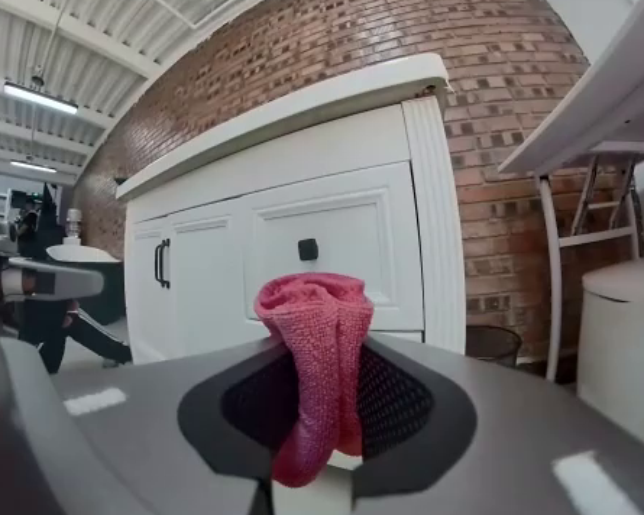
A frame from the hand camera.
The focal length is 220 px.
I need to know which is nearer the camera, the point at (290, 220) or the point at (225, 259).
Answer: the point at (290, 220)
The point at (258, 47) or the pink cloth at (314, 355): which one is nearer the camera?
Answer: the pink cloth at (314, 355)
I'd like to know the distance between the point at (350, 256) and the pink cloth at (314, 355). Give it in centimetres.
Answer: 22.5 centimetres
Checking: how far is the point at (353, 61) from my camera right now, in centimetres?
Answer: 73.7 centimetres
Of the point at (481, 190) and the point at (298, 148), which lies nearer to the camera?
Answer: the point at (298, 148)
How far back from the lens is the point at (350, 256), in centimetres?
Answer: 30.2 centimetres
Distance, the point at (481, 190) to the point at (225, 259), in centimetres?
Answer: 76.0 centimetres
